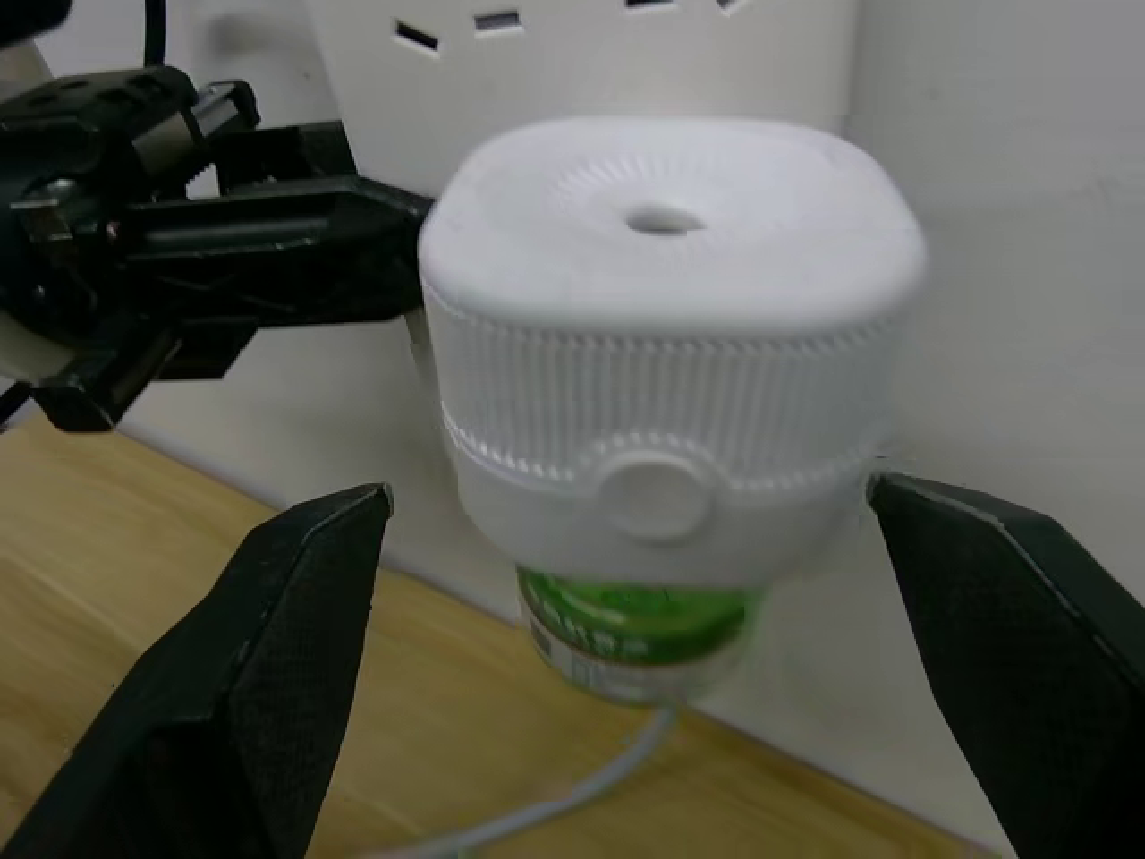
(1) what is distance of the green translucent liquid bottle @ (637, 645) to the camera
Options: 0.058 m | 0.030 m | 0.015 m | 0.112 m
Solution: 0.112 m
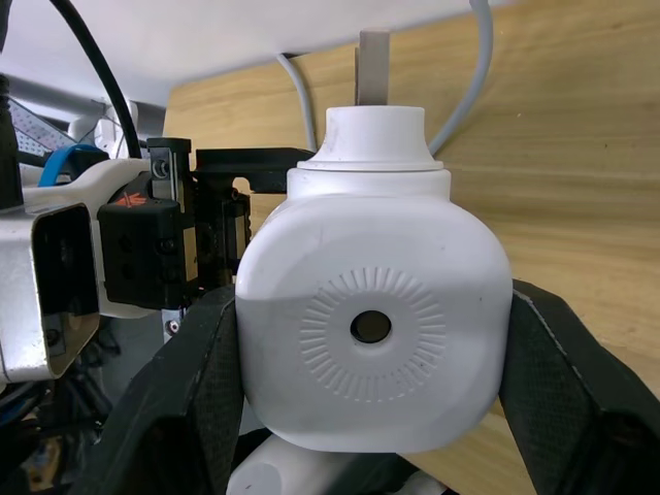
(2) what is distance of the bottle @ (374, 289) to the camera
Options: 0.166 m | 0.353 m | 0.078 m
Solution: 0.078 m
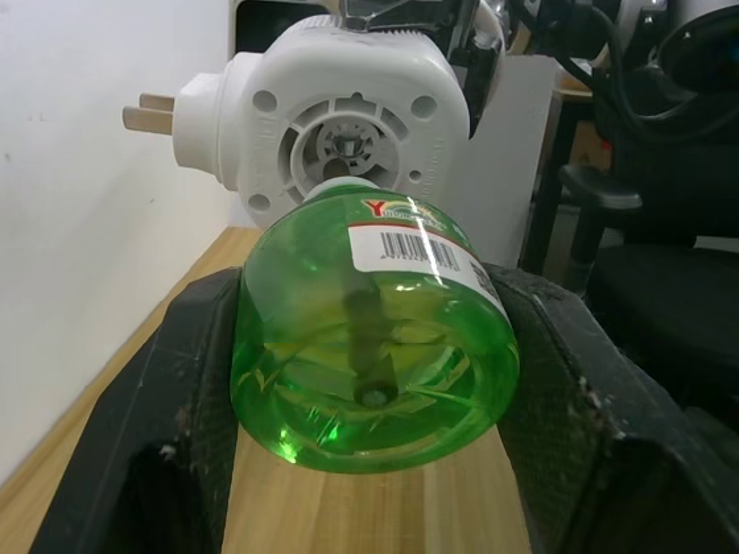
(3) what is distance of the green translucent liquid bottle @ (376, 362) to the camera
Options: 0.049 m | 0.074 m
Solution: 0.074 m
